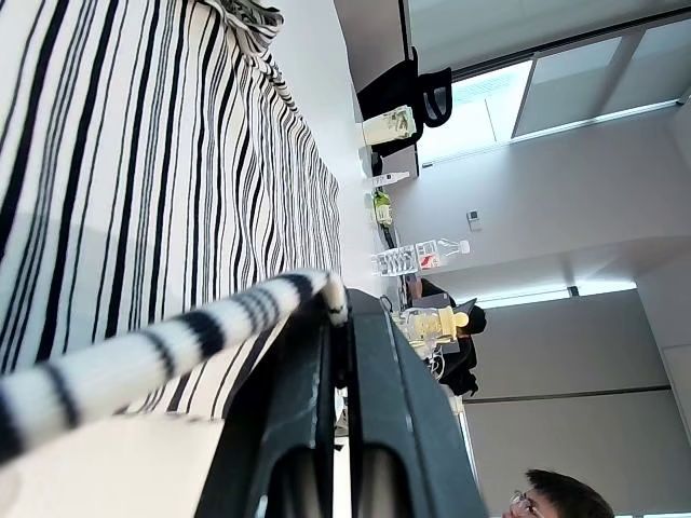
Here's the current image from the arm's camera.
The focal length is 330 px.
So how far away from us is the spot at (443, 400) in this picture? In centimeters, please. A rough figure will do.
6 centimeters
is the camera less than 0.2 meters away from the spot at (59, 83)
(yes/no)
yes
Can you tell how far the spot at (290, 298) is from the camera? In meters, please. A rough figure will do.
0.07 meters
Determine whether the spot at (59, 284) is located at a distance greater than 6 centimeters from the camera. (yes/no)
yes
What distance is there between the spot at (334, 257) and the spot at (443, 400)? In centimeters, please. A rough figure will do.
38 centimeters
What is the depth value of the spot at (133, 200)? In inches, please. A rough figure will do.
6 inches
